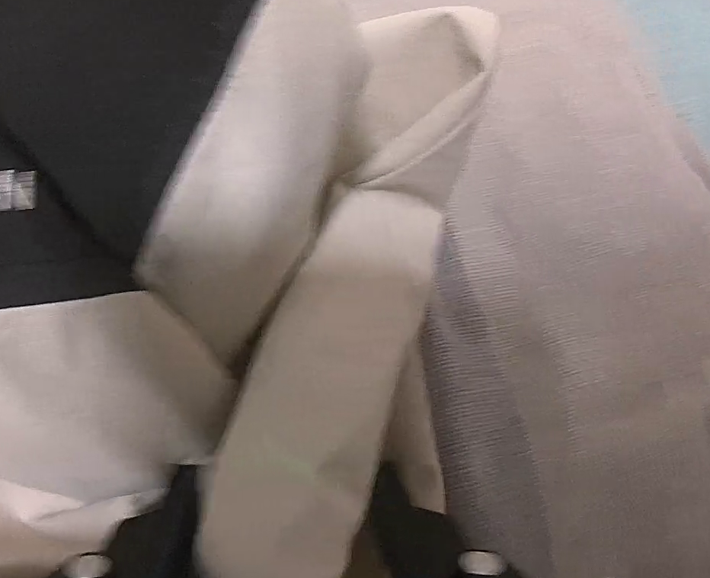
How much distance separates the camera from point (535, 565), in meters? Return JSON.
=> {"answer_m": 0.126}
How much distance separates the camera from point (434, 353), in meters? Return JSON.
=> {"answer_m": 0.152}
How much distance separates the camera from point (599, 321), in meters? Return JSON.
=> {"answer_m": 0.158}
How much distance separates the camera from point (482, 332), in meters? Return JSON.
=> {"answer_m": 0.155}
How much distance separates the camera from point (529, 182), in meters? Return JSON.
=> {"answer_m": 0.182}
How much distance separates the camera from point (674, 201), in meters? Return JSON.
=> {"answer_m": 0.186}
